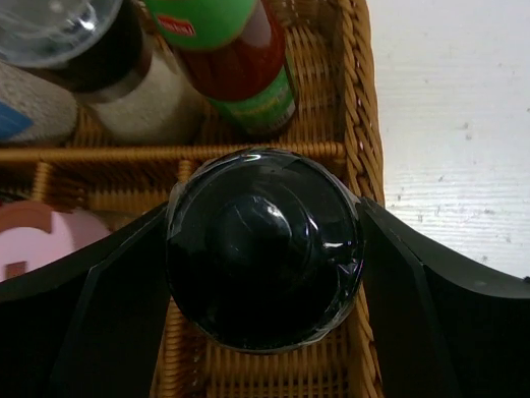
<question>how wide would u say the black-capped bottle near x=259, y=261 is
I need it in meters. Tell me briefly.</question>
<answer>The black-capped bottle near x=259, y=261 has a width of 0.054 metres.</answer>
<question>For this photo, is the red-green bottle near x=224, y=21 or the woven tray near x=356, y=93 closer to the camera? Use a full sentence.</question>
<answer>Checking the red-green bottle near x=224, y=21 against the woven tray near x=356, y=93, the one with less depth is the red-green bottle.</answer>
